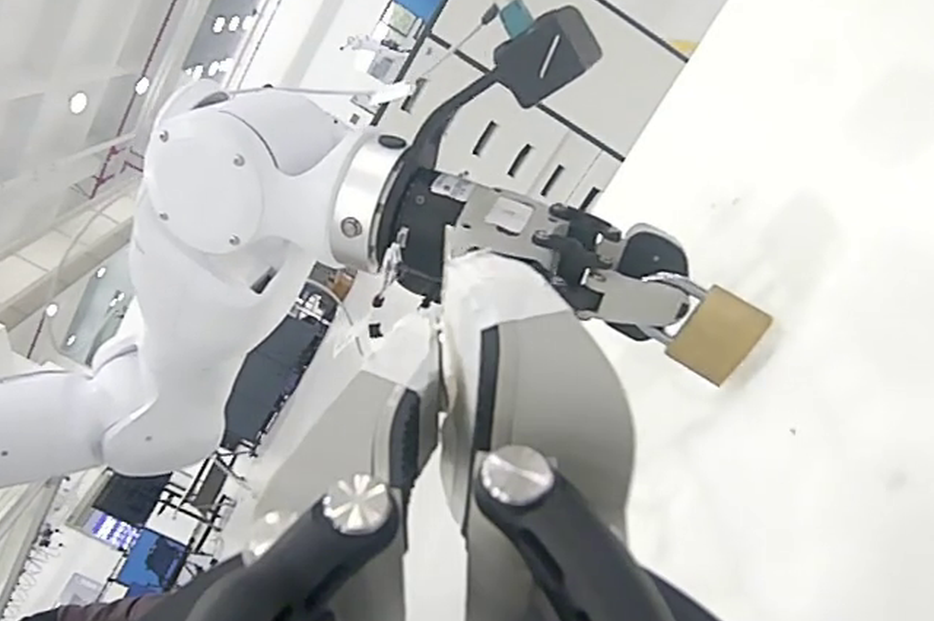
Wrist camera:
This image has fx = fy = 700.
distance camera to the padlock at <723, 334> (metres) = 0.355
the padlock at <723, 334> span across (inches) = 1.4
